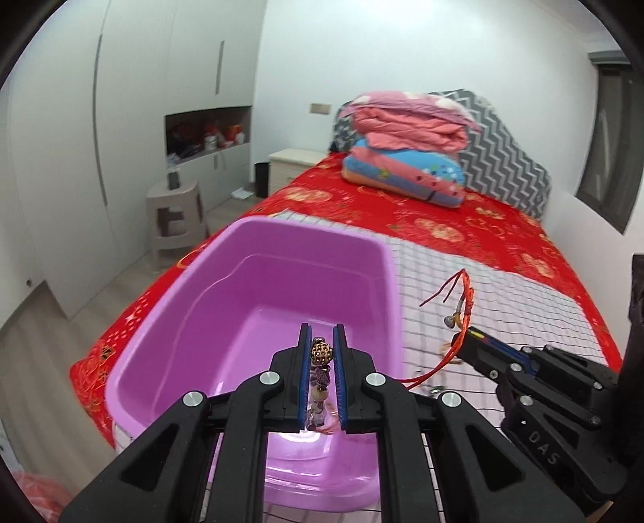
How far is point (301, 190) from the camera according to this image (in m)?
1.055

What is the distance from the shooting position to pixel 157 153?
117.0 centimetres

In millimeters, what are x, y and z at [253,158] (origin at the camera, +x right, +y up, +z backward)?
(-688, 1101, -2217)

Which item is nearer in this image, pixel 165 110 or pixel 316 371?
pixel 316 371

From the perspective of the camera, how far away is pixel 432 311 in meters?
0.536

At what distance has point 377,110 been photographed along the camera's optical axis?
3.251ft

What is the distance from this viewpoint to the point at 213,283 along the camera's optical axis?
32.4 centimetres

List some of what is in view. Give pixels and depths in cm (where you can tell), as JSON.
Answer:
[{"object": "open purple bin", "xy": [258, 258], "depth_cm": 42.2}, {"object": "grey stool", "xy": [175, 217], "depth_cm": 134.2}, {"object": "cord", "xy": [469, 303]}, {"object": "beaded bracelet", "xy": [321, 364]}]

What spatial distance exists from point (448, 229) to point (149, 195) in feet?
4.825

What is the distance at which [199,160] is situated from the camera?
1575 millimetres

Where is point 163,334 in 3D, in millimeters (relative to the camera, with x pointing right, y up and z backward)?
(-172, -71, -221)

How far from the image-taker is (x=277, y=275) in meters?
0.439

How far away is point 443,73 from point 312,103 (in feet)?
3.711

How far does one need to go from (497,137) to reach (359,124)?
116.7 centimetres

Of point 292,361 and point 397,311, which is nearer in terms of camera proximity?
point 292,361

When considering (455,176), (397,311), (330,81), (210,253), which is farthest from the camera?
(330,81)

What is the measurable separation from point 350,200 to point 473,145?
1.202 metres

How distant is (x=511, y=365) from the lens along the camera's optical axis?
9.6cm
